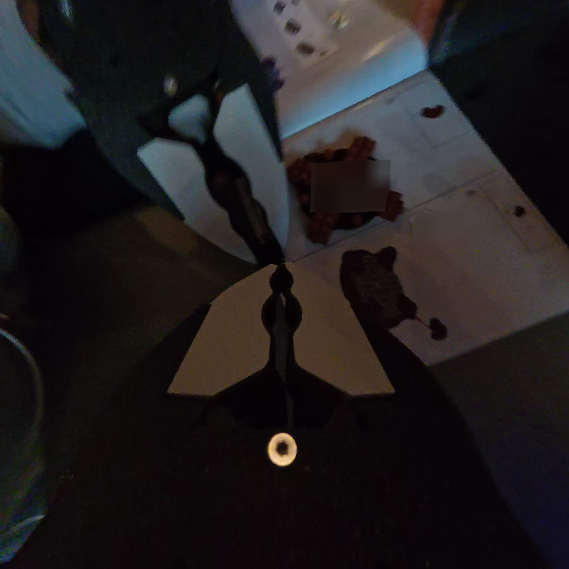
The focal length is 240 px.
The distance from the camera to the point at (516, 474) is 12.7cm.
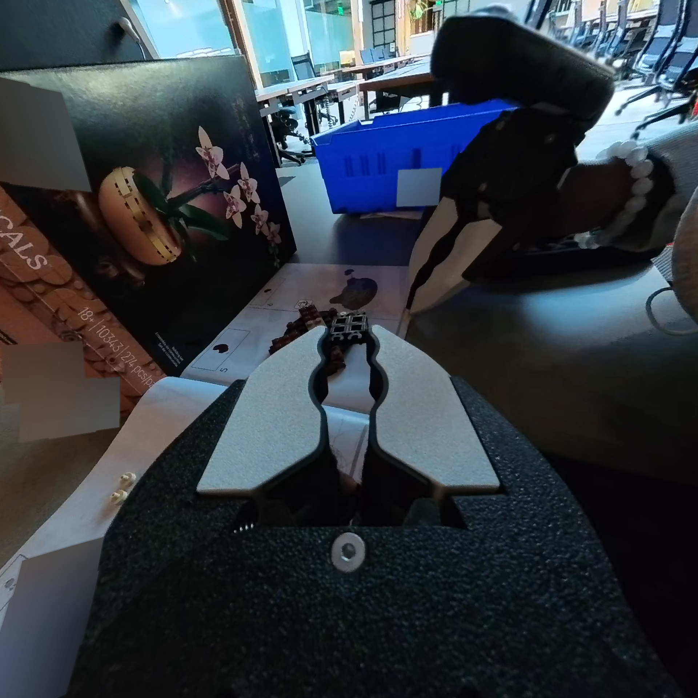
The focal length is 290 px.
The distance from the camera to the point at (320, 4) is 474.4cm.
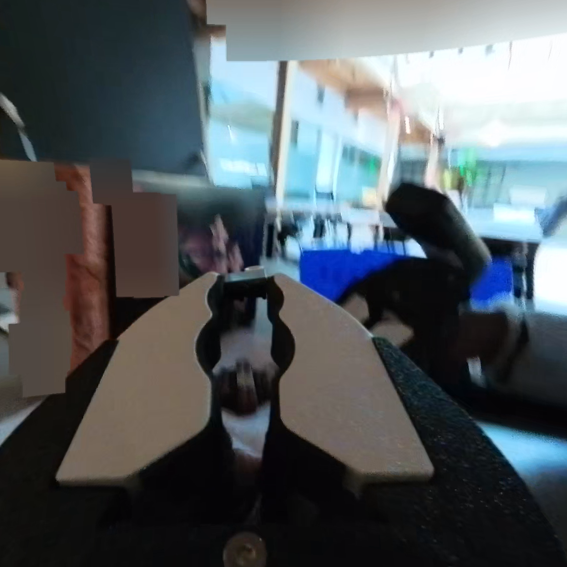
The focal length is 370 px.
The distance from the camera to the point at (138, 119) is 45.1cm.
